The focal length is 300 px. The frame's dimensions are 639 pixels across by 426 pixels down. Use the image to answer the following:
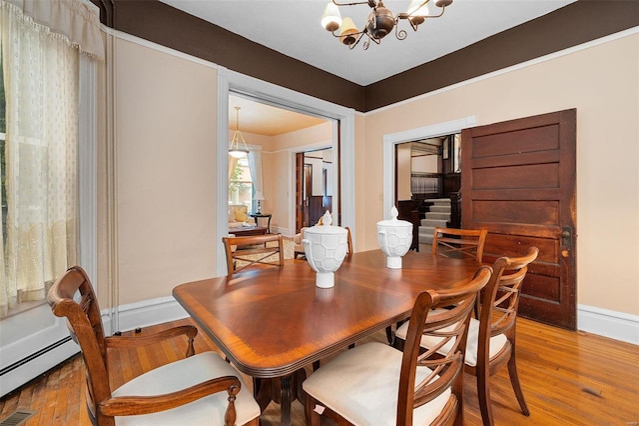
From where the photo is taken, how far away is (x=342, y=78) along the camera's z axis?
13.5 feet

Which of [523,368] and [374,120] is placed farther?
[374,120]

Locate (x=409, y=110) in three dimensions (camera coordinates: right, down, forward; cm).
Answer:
(115, -130, 385)

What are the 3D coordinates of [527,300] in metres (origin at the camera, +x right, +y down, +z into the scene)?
(1.90, 0.80, 2.77)

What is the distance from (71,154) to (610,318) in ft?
14.1

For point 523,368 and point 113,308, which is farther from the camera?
point 113,308

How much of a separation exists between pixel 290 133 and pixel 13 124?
249 inches

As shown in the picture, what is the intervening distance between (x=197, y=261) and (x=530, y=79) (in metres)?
3.59

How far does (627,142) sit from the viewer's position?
2.35 metres

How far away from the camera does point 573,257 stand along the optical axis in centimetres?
253

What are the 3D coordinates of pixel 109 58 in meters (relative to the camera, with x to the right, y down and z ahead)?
(-1.64, -1.21, 2.37)

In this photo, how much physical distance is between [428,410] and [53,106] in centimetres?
271

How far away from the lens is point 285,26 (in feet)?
9.59

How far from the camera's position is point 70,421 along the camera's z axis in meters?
1.50

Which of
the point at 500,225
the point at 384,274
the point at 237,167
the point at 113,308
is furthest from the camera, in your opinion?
the point at 237,167

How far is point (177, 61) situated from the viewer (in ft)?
8.93

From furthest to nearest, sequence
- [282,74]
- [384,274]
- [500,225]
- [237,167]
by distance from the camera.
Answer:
[237,167] > [282,74] > [500,225] > [384,274]

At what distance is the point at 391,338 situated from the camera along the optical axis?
2211 mm

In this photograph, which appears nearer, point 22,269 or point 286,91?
point 22,269

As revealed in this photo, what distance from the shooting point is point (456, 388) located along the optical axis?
1141 millimetres

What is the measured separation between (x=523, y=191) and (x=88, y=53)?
3724 millimetres

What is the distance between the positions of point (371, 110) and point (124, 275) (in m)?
3.58

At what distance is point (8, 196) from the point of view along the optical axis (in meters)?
1.73
